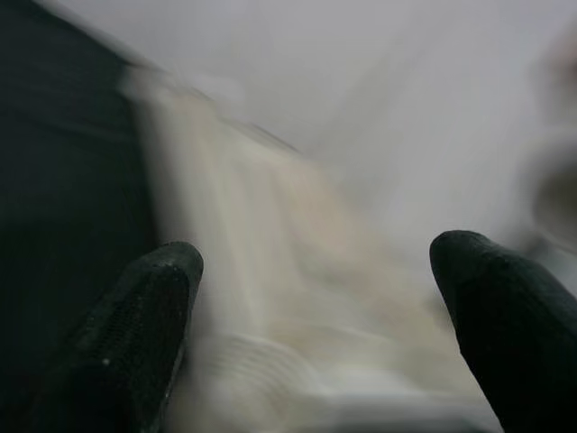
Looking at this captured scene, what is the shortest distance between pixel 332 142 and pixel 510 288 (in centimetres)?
79.8

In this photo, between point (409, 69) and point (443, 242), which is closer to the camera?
point (443, 242)

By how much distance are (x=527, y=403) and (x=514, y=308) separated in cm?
1.7

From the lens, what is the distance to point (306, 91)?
2.646 feet

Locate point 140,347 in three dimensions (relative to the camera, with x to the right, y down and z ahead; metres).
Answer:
(-0.026, 0.023, 0.064)

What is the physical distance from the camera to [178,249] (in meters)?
0.090

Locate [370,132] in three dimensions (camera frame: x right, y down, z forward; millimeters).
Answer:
(176, -190, 839)

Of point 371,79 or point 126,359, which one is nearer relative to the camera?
point 126,359

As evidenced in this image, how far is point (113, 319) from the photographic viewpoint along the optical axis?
0.063 metres

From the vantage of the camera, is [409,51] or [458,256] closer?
[458,256]

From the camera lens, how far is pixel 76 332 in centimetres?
6.0

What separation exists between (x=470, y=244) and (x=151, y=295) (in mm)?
71

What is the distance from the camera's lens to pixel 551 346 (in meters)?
0.060

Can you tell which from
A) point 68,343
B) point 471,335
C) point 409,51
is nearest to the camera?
point 68,343

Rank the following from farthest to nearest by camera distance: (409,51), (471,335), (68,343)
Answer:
(409,51) → (471,335) → (68,343)

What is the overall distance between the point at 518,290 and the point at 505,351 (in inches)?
0.50

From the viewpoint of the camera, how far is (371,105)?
82.5 cm

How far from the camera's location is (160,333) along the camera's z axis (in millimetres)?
72

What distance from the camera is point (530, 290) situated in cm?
6.5

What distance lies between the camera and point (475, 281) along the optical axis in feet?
0.251

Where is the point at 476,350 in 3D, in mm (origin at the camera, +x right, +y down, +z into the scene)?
(39, 29, 79)

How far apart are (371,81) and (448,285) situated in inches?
31.52
